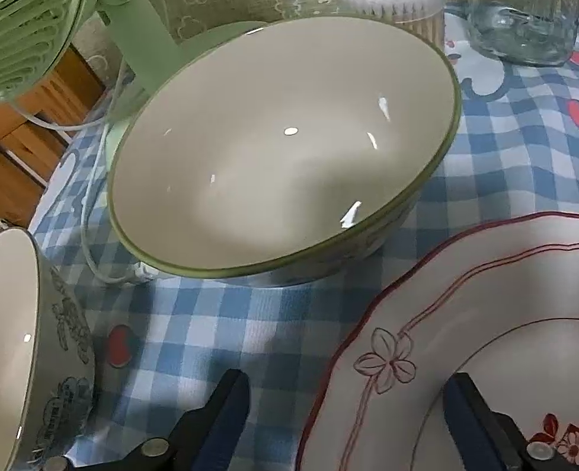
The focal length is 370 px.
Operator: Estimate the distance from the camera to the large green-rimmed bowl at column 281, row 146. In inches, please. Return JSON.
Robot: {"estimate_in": 6.4}
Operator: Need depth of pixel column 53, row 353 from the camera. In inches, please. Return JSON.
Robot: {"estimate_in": 4.4}
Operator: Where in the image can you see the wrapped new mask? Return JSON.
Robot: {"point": null}
